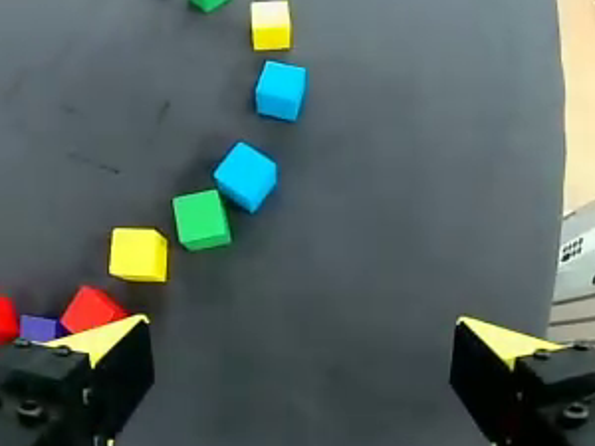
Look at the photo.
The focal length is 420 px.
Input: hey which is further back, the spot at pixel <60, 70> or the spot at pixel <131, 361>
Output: the spot at pixel <60, 70>
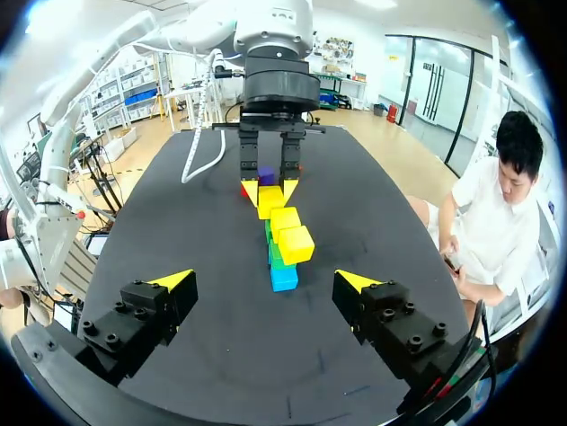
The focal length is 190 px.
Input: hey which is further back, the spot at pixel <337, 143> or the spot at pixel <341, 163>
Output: the spot at pixel <337, 143>
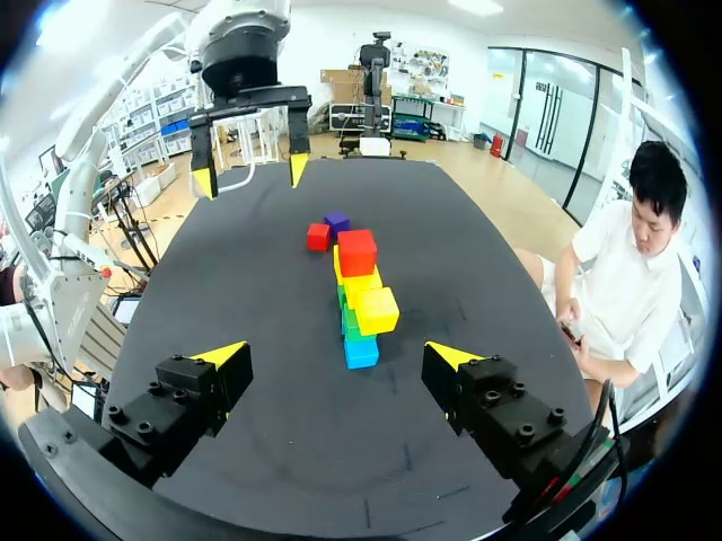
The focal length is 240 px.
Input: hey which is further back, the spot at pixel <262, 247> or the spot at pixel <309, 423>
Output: the spot at pixel <262, 247>
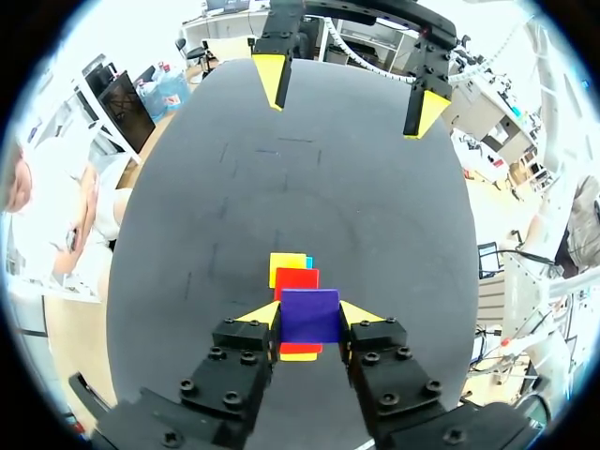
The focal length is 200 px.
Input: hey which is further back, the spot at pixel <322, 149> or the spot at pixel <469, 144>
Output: the spot at pixel <469, 144>
